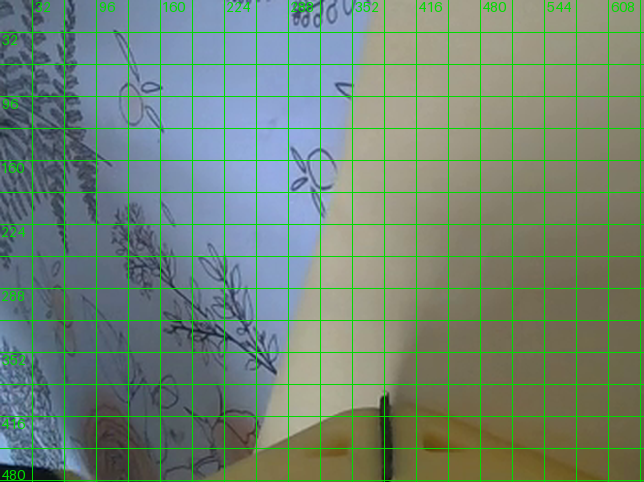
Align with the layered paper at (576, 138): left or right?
Looks like right.
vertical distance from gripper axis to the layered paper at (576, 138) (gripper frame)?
Offset is 0.047 metres up.
